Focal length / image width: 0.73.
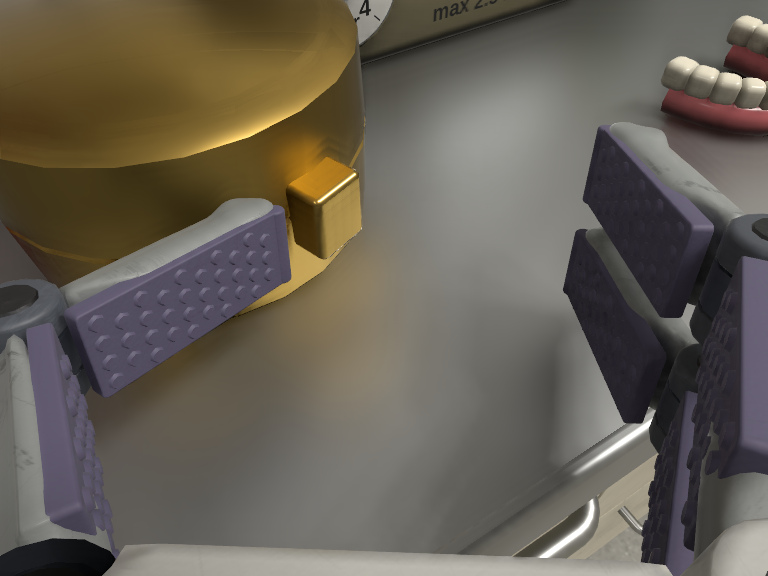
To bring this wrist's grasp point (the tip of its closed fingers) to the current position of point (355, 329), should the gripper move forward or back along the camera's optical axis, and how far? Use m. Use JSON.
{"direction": "forward", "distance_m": 0.025}

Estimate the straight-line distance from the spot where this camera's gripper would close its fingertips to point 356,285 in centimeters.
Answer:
3.9

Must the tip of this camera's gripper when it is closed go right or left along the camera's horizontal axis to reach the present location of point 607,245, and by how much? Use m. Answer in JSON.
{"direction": "right", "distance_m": 0.048}

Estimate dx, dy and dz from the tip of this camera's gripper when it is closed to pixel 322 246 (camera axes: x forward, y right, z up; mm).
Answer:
(9, -19, -2)

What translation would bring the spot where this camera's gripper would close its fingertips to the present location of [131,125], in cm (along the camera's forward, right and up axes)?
(-1.6, -5.4, 2.0)

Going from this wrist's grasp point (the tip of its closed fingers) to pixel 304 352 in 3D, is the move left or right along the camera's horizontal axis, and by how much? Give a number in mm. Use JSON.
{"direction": "left", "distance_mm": 25}

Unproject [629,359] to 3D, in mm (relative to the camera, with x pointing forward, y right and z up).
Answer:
(109, 47, -14)

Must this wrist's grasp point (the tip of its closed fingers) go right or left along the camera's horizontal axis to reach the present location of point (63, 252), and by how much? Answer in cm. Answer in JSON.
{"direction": "left", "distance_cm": 7.9}

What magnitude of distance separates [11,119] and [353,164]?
7.8cm

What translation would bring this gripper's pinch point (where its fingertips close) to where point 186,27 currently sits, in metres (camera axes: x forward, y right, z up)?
(0.010, -0.052, 0.052)

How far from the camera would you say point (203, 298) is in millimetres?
109

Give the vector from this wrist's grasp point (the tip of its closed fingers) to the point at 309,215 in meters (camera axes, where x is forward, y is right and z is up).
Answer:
(0.003, -0.021, 0.005)

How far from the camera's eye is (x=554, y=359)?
14.8cm

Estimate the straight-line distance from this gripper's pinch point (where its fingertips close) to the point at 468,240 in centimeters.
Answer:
5.1

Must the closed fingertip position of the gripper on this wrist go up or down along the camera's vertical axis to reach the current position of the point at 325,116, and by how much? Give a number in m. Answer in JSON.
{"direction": "up", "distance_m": 0.028}

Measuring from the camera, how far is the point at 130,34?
0.453 feet

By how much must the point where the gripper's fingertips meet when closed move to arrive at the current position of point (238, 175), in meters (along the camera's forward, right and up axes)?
(-0.008, -0.035, 0.012)

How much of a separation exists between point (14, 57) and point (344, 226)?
0.085 metres

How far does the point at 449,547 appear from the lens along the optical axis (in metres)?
0.118

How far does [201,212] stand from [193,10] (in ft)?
0.196
